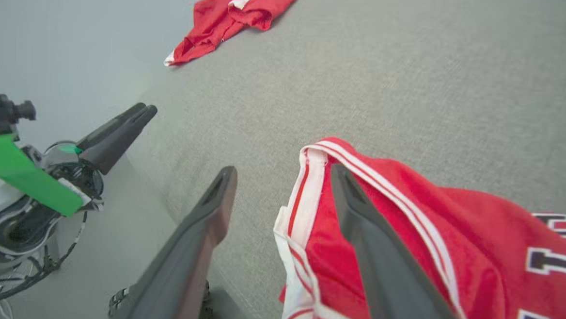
Camera distance of the spot at pixel 423,17? (in centimeters) Answer in JSON.
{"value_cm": 30.0}
i need the depth for the spot at pixel 194,241
(in centimeters) Answer in JSON.
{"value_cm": 7.0}
Is the separation between the spot at pixel 288,189 and the camera under 48 centimeters? Answer in JSON.
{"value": true}
Which of the two, the spot at pixel 190,2 or the spot at pixel 211,215, is further from the camera? Answer in JSON.
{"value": "spot at pixel 190,2"}
Need the camera-distance difference: the spot at pixel 273,18 minus the spot at pixel 249,197. (in centimeters) Answer in JSON.
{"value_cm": 15.2}
Distance from the spot at pixel 273,18 to the spot at pixel 194,241? (in centimeters) Answer in JSON.
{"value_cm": 44.3}
